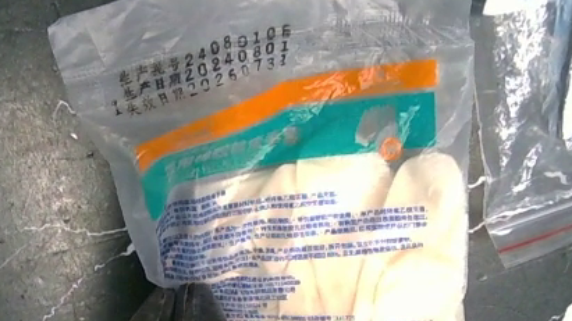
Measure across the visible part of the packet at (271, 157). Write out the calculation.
Real size ≈ 9.0 cm
Opposite edges: (106, 157), (466, 157)
Size in pixels = 466 − 106 = 360 px
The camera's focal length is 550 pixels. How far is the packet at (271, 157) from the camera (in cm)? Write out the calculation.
Depth = focal length × real size / size in pixels = 550 × 9.0 / 360 = 13.8 cm
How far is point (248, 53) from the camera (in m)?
0.128
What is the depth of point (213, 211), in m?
0.135
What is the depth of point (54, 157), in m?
0.140
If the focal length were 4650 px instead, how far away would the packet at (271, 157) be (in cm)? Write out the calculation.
Depth = focal length × real size / size in pixels = 4650 × 9.0 / 360 = 116.2 cm
